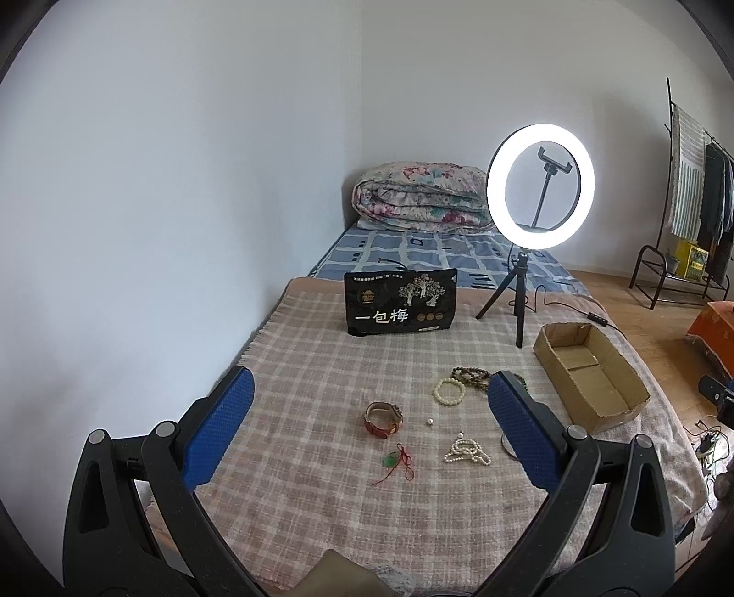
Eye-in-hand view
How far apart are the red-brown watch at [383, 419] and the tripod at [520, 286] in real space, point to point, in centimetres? 40.5 cm
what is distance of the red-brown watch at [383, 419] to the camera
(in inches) 16.3 in
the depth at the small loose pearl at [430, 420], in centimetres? 40.6 cm
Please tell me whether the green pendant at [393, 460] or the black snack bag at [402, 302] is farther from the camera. the black snack bag
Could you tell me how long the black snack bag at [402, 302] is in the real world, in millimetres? 239 mm
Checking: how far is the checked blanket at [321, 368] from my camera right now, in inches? 20.5 in
